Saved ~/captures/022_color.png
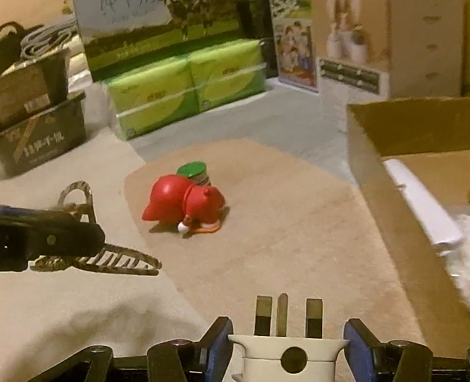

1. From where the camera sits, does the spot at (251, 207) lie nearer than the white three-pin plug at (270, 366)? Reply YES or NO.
NO
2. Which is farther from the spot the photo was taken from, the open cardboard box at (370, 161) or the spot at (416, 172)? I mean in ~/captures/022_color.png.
spot at (416, 172)
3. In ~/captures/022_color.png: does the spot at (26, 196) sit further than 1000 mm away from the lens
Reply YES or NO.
NO
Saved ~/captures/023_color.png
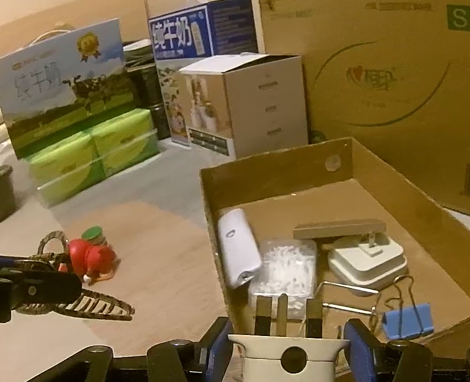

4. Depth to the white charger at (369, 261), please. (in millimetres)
320
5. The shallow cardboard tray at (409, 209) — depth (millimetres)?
373
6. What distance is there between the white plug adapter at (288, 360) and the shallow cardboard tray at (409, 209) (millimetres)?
313
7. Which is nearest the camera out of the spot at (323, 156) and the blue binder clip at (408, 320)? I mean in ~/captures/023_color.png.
blue binder clip at (408, 320)
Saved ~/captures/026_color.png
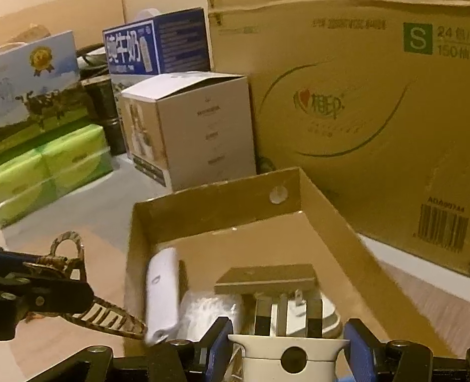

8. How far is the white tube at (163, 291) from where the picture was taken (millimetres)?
343
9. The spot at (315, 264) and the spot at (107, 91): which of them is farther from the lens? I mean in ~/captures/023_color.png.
spot at (107, 91)
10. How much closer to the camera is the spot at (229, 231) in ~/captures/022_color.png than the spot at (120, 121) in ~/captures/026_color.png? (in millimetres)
454
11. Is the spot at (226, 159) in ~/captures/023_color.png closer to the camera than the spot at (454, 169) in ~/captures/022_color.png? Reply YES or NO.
NO
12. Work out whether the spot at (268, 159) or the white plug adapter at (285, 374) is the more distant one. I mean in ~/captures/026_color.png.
spot at (268, 159)
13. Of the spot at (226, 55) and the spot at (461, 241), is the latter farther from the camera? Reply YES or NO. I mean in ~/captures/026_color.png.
NO
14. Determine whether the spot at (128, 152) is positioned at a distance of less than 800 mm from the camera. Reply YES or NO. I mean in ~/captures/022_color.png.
YES
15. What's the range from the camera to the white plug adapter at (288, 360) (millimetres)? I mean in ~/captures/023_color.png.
114
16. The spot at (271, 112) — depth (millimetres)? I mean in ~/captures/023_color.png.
504
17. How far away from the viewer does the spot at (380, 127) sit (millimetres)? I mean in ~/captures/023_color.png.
453
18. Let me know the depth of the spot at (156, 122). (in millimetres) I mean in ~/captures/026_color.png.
424
